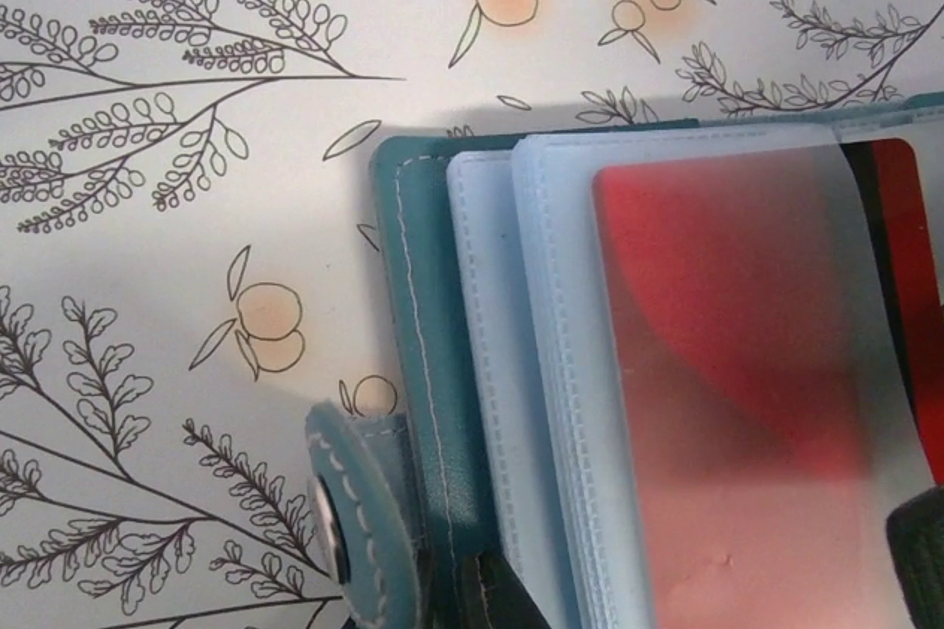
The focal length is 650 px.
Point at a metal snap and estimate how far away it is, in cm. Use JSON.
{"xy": [330, 531], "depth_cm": 9.5}
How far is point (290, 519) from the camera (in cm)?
9.5
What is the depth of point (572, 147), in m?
0.091
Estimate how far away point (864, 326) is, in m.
0.098
